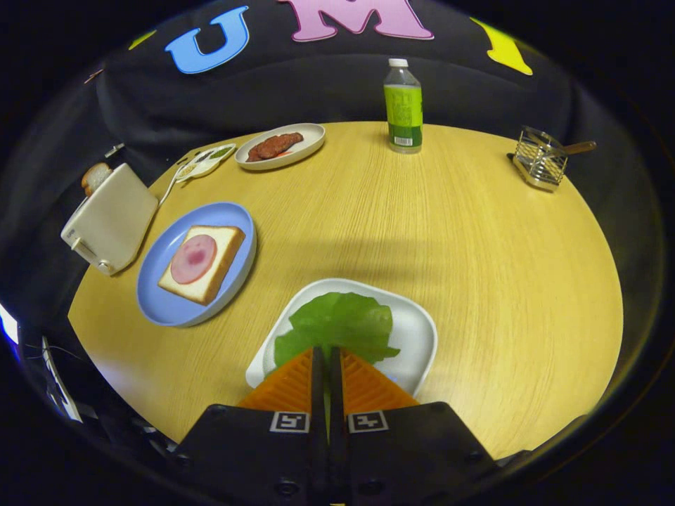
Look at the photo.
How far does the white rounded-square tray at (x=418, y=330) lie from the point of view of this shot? 18.6 centimetres
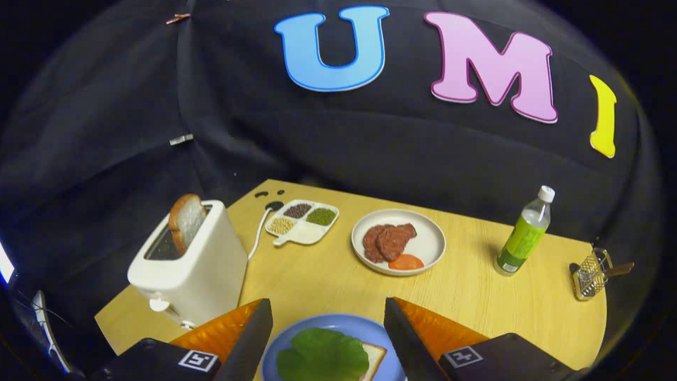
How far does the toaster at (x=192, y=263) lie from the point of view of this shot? 23.5 centimetres
